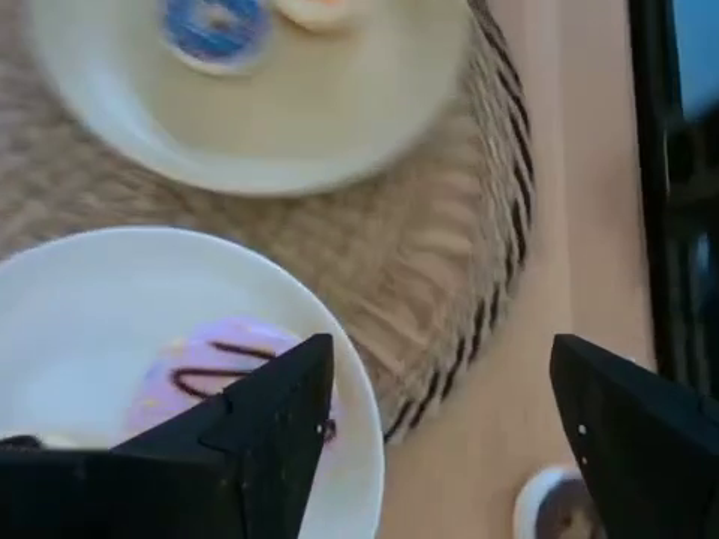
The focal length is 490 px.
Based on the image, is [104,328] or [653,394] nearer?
[653,394]

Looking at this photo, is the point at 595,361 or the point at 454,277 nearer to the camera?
the point at 595,361

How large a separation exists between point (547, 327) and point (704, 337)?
91mm

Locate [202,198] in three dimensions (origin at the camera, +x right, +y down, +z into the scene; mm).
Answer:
(-75, -34, 242)

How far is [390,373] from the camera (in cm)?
23.8

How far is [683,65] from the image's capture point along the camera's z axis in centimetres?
29.4

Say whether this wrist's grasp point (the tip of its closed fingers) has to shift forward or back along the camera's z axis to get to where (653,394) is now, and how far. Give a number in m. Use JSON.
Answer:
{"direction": "back", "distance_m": 0.037}

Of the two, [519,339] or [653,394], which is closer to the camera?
[653,394]

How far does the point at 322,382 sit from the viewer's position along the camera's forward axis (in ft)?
0.318

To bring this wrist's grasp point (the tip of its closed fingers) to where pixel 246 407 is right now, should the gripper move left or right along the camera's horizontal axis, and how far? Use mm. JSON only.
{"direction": "left", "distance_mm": 36}

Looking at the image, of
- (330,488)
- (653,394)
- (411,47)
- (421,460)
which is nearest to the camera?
(653,394)

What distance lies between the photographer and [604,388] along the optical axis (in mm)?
79

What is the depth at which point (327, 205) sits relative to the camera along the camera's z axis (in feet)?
0.809

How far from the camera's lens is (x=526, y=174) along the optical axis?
10.48 inches

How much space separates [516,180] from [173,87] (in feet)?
0.601

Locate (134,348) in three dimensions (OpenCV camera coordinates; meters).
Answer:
(-0.098, 0.035, 0.220)

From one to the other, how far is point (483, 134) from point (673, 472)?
0.230 meters

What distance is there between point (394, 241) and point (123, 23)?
0.564ft

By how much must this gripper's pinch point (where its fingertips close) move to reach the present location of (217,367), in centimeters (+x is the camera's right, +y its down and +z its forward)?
(-7.4, 1.8, 8.6)

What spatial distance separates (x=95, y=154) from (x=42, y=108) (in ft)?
0.111

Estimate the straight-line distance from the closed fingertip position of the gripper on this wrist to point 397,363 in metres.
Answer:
0.134

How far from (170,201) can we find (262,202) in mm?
43

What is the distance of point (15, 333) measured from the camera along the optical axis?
0.700 feet

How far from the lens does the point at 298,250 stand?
0.241 m

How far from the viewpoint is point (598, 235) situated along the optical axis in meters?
0.265

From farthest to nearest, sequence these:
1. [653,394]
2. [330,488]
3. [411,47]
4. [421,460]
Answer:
[411,47] > [421,460] > [330,488] > [653,394]

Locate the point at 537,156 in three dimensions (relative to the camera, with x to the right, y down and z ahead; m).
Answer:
(0.102, -0.065, 0.270)
